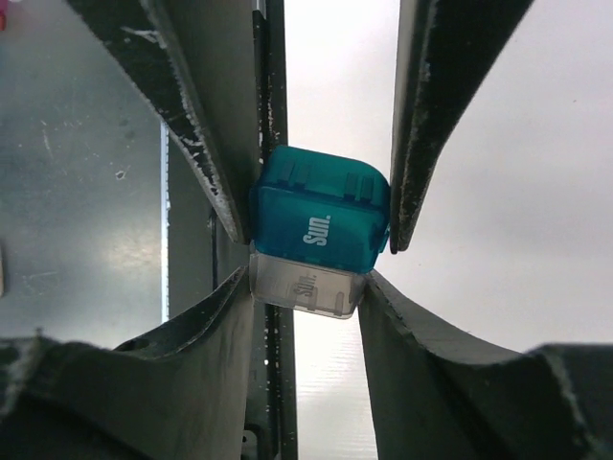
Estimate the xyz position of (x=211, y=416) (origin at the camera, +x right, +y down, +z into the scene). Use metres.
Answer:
(-0.022, 0.040, 0.081)

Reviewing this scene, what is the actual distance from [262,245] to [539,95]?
33.0cm

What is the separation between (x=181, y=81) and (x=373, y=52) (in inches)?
14.01

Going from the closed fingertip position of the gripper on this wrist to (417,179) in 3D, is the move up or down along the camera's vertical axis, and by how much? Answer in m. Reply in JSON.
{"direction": "up", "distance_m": 0.030}

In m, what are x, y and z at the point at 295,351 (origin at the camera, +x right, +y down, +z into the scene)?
(-0.016, 0.121, 0.383)

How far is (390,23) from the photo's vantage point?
1.239ft

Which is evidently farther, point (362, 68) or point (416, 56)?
point (362, 68)

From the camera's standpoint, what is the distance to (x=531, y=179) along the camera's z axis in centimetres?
33.0

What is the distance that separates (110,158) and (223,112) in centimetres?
44.4

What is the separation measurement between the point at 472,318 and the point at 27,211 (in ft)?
1.842

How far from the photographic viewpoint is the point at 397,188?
0.094 m

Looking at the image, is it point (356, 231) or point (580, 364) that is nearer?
point (580, 364)

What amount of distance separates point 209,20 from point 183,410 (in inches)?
3.05

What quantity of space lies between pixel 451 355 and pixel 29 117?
0.635 m

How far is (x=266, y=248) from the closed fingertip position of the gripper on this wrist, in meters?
0.030

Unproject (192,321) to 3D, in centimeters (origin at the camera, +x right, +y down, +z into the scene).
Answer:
(-2.8, 2.1, 9.0)

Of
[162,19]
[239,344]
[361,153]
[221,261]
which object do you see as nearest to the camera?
[162,19]

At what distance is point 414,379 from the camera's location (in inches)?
2.80

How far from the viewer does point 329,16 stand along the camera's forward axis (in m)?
0.398

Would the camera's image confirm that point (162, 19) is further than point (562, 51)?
No

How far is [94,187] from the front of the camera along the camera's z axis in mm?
469

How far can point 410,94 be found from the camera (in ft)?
0.237

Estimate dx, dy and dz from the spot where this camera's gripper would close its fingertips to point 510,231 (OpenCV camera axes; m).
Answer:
(0.180, -0.018, 0.182)

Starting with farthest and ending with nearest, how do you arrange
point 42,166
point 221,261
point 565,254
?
point 42,166
point 221,261
point 565,254

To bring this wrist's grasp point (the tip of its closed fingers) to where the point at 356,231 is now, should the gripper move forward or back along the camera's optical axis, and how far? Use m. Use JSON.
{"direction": "back", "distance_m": 0.033}

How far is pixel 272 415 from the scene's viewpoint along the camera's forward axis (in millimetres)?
386

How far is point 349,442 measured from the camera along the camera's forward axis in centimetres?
35.9
